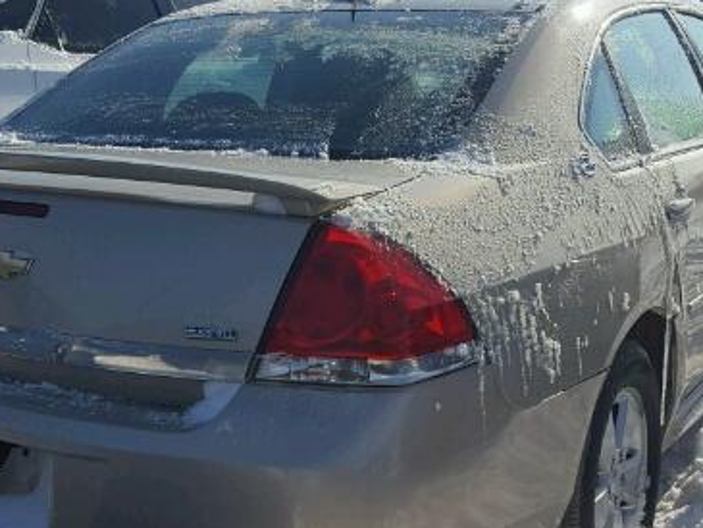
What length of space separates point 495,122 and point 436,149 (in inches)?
7.5

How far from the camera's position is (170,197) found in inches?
89.2

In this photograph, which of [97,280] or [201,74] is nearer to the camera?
[97,280]

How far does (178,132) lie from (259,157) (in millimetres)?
357

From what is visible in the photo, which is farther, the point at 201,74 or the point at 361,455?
the point at 201,74

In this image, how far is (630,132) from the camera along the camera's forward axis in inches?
127

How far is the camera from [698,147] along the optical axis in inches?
143

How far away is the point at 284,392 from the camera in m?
2.15

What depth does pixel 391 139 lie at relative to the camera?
8.98 feet

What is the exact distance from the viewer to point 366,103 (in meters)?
2.92

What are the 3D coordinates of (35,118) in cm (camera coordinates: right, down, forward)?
(-87, -40, 327)

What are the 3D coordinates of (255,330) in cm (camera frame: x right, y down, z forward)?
(-17, 12, 217)

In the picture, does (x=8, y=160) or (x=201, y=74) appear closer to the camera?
(x=8, y=160)

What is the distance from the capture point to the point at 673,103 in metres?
3.65

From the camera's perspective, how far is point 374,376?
85.4 inches

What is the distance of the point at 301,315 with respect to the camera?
2.17 m

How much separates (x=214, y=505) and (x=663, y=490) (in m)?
2.03

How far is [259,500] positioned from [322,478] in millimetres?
118

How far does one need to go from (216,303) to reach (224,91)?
3.55 ft

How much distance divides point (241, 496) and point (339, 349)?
0.31 metres

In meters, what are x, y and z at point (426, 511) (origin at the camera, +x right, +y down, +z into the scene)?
(0.14, 0.46, 2.24)
